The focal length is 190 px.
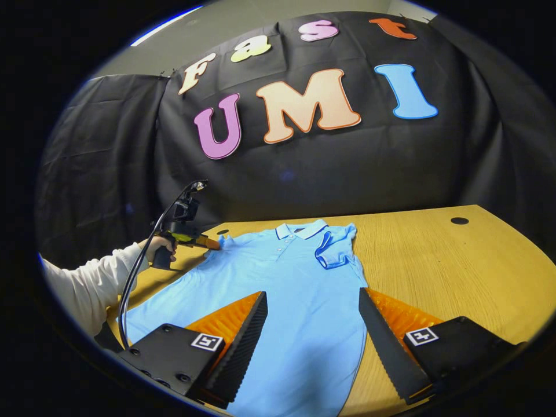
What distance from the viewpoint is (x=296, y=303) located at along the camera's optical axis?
0.250m

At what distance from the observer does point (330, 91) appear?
508 millimetres

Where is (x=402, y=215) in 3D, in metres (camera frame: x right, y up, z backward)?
(0.379, -0.023, -0.478)

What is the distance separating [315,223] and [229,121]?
582mm

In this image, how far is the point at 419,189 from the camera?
480 millimetres

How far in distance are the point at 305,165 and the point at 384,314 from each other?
60.5 cm

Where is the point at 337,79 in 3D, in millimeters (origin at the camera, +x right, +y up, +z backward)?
(180, 526, -481)

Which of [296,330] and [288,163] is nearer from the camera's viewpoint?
[296,330]

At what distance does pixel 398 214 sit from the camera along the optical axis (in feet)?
1.636

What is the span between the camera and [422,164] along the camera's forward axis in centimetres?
44.8

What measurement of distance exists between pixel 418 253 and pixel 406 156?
376 mm

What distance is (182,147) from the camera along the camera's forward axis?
83.0 cm

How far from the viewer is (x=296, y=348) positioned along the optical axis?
16.0cm

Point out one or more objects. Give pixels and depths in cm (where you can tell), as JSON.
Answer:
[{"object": "shirt", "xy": [277, 301], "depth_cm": 26.4}, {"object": "white sleeve", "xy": [80, 289]}, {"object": "table", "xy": [463, 272], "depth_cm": 16.7}]

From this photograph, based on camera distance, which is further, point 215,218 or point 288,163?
point 215,218

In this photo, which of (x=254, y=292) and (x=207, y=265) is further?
(x=207, y=265)

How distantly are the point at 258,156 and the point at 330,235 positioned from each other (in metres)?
0.446

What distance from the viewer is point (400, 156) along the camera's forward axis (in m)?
0.478
